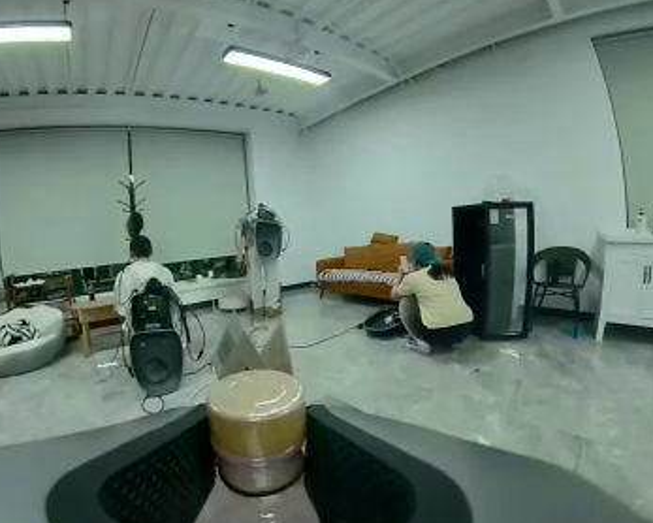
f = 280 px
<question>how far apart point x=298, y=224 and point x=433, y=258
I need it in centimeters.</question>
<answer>288.6 cm.</answer>
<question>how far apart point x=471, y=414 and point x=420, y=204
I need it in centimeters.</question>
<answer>256.8 cm.</answer>
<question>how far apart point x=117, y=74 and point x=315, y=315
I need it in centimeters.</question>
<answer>346.7 cm.</answer>
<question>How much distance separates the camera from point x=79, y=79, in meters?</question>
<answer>2.063 m.</answer>
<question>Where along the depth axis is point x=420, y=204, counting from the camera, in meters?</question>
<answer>3.366 m.</answer>
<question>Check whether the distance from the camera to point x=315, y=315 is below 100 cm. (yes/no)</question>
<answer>No.</answer>
